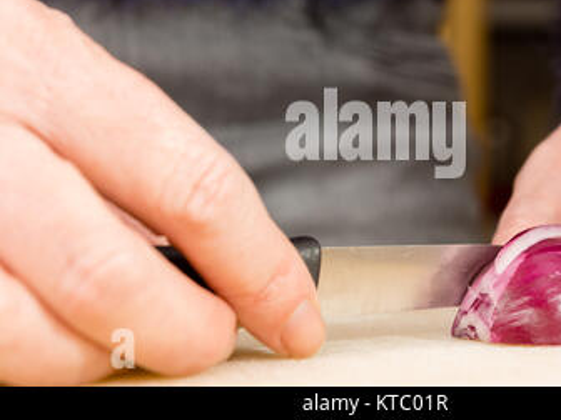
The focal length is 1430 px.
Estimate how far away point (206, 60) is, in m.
0.708
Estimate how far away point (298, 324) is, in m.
0.451
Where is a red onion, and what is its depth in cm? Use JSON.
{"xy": [526, 290], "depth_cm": 48.2}
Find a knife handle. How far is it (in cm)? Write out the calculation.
Pixel: (298, 242)
Edge pixels: (159, 252), (319, 255)
Size in pixels = √((319 - 159)² + (255 - 252)²) = 160 px
Real size ≈ 5.3 cm
Distance = focal length · real size / size in pixels = 1430 · 5.3 / 160 = 47.4 cm
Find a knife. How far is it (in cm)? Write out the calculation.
Pixel: (381, 274)
Edge pixels: (157, 247), (491, 260)
Size in pixels = √((491 - 157)² + (260 - 247)²) = 334 px
Real size ≈ 11.6 cm
Distance = focal length · real size / size in pixels = 1430 · 11.6 / 334 = 49.7 cm
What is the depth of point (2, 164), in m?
0.428
